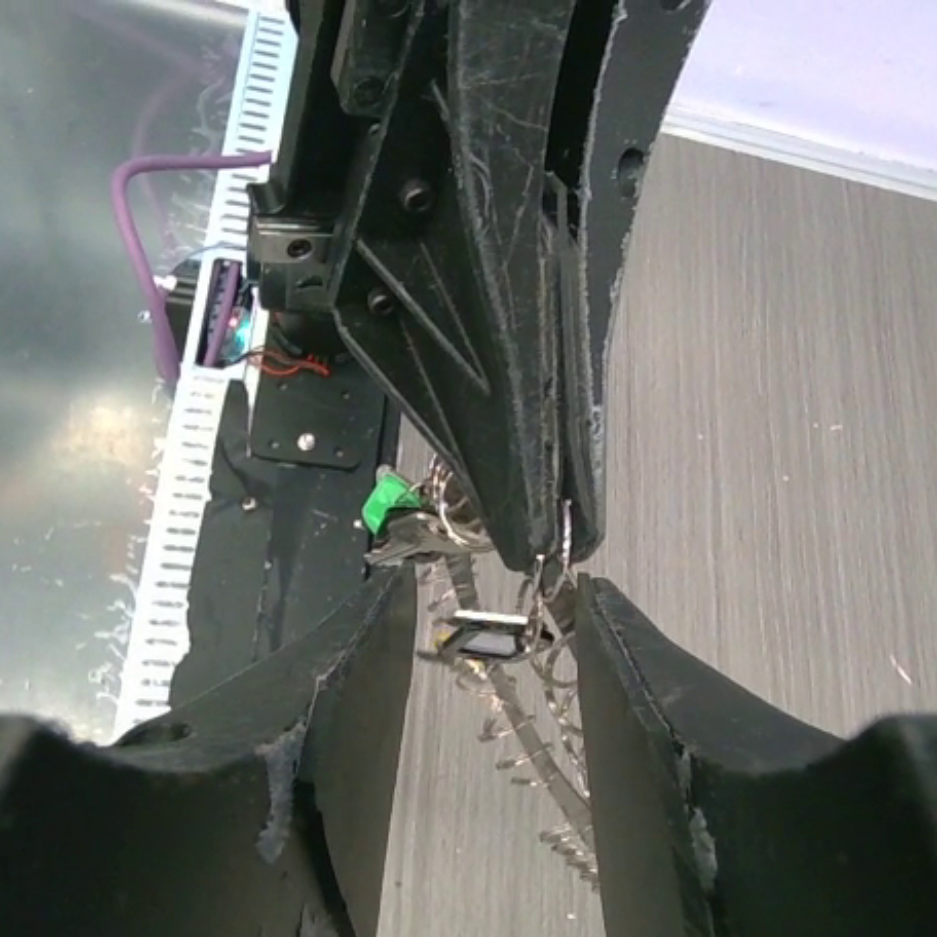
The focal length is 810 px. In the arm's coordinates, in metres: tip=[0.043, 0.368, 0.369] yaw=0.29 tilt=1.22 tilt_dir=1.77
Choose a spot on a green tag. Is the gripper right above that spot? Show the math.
Green tag: at (391, 494)
Where the gripper would land: (353, 715)
Offset right in the image ~ -0.011 m (measured parallel to the ground, though from here the point appears right of the landing spot)
Offset up in the image ~ 0.044 m
Image right, in the arm's axes = (cos(yaw), sin(yaw)) = (cos(0.29), sin(0.29)) = (0.958, 0.286)
Image up, in the arm's axes = (-sin(yaw), cos(yaw)) = (-0.286, 0.958)
Move = offset right * image right + offset up * image up = -0.011 * (0.958, 0.286) + 0.044 * (-0.286, 0.958) = (-0.023, 0.039) m
Goal = tip + move = (0.043, 0.368) + (-0.023, 0.039) = (0.020, 0.407) m
Length of the move = sqrt((-0.023)**2 + 0.039**2) = 0.045 m
Lined up (within 0.02 m)? 0.045 >= 0.02, so no
